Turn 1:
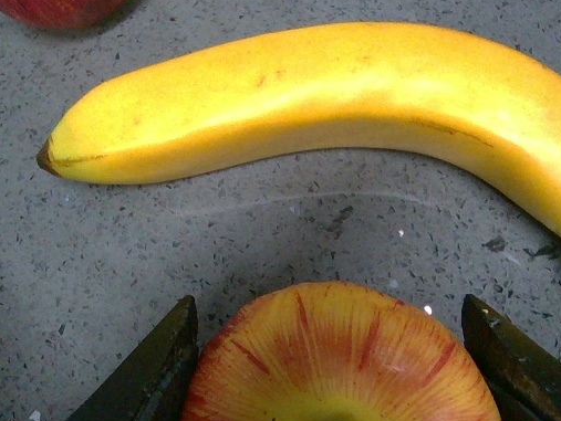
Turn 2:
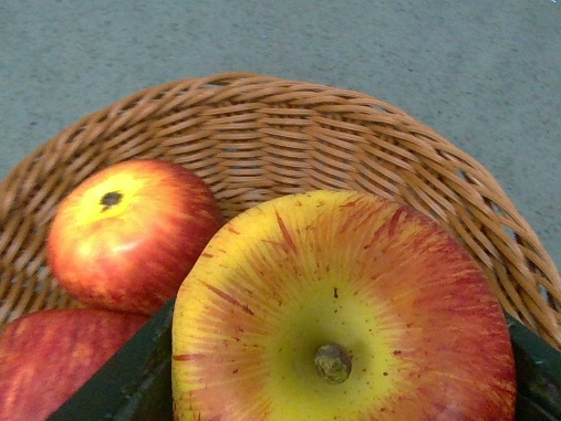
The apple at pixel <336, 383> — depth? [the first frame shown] Somewhere near 2.8 in.
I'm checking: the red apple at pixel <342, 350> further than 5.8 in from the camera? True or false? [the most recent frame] False.
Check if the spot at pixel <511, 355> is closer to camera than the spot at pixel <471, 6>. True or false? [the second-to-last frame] True.
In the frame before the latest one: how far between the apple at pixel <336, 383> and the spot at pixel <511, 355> roughly 1.2 in
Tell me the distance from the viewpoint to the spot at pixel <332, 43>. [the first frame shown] That's 5.2 in.
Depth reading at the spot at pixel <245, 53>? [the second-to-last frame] 5.2 in, roughly.
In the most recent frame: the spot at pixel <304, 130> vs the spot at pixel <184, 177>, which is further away The farther one is the spot at pixel <304, 130>.
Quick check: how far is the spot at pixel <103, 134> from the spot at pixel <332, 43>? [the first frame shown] I'd say 2.9 in.
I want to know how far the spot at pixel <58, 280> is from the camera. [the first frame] 5.8 in, roughly.
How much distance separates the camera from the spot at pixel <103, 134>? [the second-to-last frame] Close to 5.3 in.
